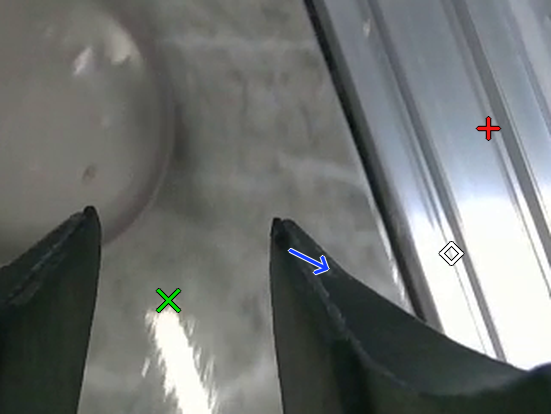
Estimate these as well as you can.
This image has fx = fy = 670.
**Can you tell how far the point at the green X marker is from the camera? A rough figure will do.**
Roughly 249 mm.

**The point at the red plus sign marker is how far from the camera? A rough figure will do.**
Depth: 248 mm.

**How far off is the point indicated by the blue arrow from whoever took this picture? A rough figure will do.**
About 112 mm from the camera.

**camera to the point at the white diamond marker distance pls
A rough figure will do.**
It's about 249 mm away.

